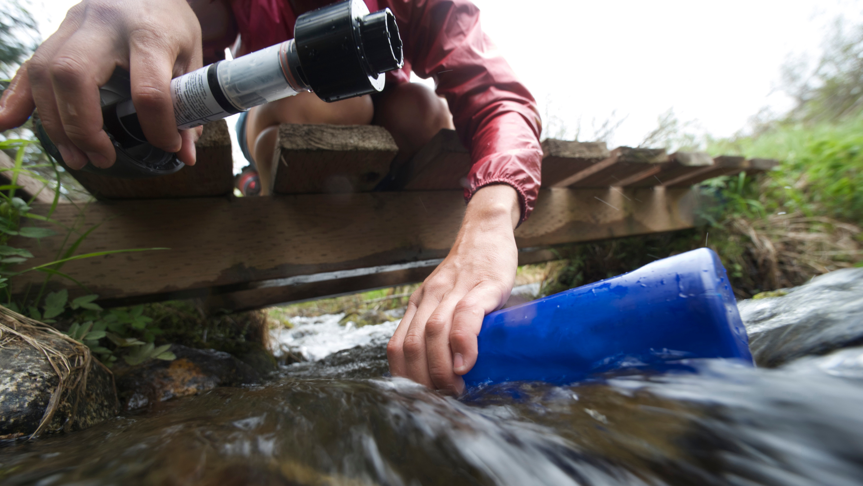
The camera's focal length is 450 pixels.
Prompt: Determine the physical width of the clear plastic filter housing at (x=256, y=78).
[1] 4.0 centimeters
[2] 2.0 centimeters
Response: [1]

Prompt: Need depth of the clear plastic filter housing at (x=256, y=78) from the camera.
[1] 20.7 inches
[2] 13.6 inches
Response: [2]

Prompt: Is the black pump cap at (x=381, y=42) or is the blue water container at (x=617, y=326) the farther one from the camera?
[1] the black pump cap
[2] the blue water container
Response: [1]

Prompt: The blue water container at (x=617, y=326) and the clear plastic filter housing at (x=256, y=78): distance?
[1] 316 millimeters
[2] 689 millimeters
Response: [1]

